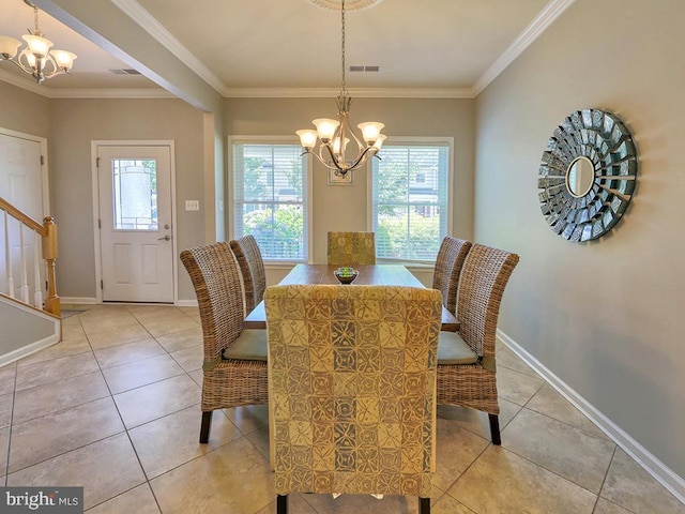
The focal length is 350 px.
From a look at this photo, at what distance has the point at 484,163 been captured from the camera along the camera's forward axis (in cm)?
386

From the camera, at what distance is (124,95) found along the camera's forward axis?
4.21 m

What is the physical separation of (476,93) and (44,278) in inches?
217

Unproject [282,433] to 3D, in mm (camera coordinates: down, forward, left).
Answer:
(585, 1178, 201)

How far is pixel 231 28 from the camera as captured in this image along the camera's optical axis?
2.80 meters

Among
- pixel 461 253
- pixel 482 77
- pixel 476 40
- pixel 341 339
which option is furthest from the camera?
pixel 482 77

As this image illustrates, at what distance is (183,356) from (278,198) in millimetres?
2133

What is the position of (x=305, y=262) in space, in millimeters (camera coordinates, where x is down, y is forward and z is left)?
(72, 4332, 452)

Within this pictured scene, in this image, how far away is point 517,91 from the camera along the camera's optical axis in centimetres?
308

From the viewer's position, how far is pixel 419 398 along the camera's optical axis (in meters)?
1.12

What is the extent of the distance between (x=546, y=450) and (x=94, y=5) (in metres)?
3.62

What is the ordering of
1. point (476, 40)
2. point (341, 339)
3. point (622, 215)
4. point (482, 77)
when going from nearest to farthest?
point (341, 339) → point (622, 215) → point (476, 40) → point (482, 77)

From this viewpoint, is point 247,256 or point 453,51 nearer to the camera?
point 247,256

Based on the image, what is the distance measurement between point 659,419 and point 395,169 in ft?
10.8

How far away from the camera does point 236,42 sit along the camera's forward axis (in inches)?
119

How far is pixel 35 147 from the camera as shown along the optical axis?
412cm

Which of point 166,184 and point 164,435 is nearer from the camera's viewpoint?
point 164,435

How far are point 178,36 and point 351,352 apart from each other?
3.14m

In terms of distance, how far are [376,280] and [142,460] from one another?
1563 mm

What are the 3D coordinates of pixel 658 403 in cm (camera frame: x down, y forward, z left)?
(68, 165, -147)

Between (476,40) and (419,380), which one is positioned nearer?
(419,380)

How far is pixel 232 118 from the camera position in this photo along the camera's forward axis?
13.9 feet

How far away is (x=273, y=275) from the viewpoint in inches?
174
